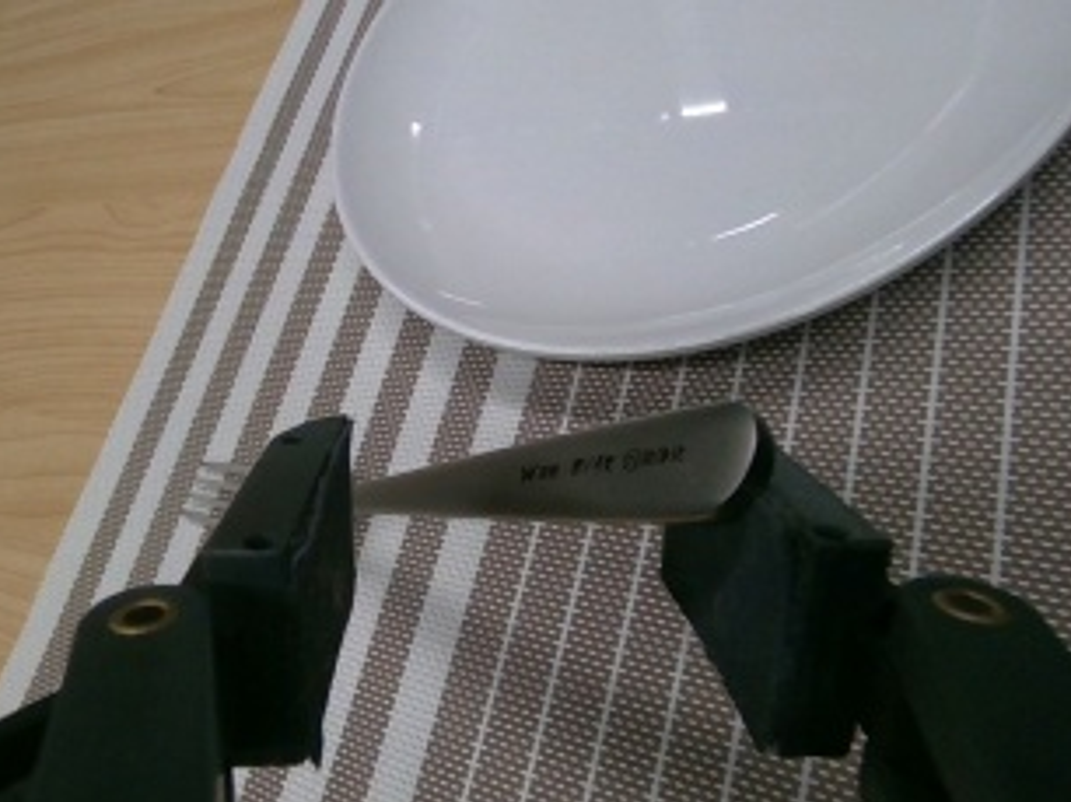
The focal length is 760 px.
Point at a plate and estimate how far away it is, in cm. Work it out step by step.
Location: (726, 159)
Opposite edges: (334, 180), (1020, 180)
Size in the image = 1020 - 334 = 686 px
Real size ≈ 17.0 cm
Distance = focal length × real size / size in the image = 760 × 17.0 / 686 = 18.8 cm
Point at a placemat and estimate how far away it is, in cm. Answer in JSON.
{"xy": [551, 698], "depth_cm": 16.5}
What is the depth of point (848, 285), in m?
0.152
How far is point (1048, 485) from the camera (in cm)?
14.2
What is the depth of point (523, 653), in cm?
17.1
